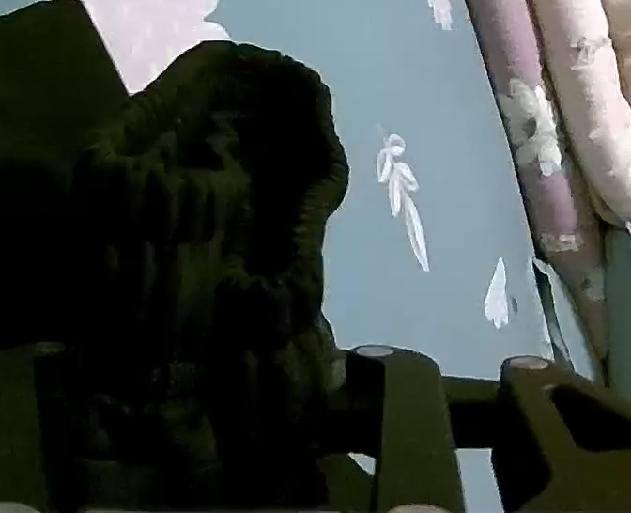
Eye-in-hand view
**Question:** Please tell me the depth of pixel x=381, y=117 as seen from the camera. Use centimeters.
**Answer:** 49.4 centimeters

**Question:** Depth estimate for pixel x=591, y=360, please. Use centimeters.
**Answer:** 108.9 centimeters

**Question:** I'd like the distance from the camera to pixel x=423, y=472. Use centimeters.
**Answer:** 7.0 centimeters

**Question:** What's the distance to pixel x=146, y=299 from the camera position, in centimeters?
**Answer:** 9.0 centimeters

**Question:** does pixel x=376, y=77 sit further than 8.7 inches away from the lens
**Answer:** Yes

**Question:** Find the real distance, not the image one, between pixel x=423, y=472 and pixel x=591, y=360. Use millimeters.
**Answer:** 1122 millimeters

